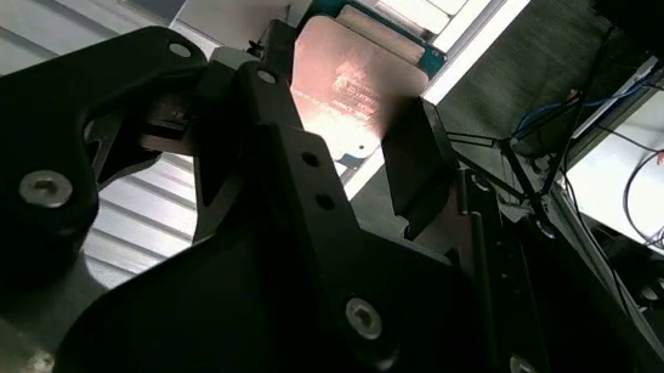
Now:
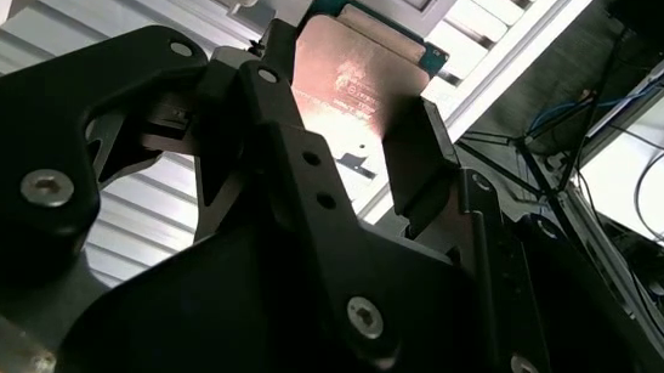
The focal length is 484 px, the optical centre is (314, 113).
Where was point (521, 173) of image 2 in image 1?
[506, 175]
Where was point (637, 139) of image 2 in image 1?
[626, 140]
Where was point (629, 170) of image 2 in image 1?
[617, 172]
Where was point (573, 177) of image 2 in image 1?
[560, 180]
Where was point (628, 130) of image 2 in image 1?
[615, 131]
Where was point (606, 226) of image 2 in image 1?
[593, 230]
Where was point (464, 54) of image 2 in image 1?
hidden
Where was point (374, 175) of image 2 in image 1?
hidden
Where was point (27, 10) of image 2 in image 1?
out of view
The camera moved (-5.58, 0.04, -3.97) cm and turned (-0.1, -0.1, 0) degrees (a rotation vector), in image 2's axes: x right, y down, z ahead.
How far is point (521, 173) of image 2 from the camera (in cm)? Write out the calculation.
Same point in image 1: (506, 175)
Lens distortion: small
Corrected for the turn = (506, 175) rotated by (0.1, 0.1, 0) degrees = (507, 174)
Shift in x = 507 - 521 = -14 px
Pixels from centre = 507 - 314 = 193 px
Depth = (focal length · move right - pixels from centre · move ahead) / shift = (484 · (-5.58) - 193 · (-3.97)) / (-14) = (-2700.72 - (-766.21)) / (-14) = -1934.51 / (-14) = 138.2 cm
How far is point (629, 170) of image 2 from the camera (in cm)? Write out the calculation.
Same point in image 1: (617, 172)
Lens distortion: small
Corrected for the turn = (617, 172) rotated by (0.1, 0.1, 0) degrees = (618, 171)
Shift in x = 618 - 629 = -11 px
Pixels from centre = 618 - 314 = 304 px
Depth = (focal length · move right - pixels from centre · move ahead) / shift = (484 · (-5.58) - 304 · (-3.97)) / (-11) = (-2700.72 - (-1206.88)) / (-11) = -1493.84 / (-11) = 135.8 cm
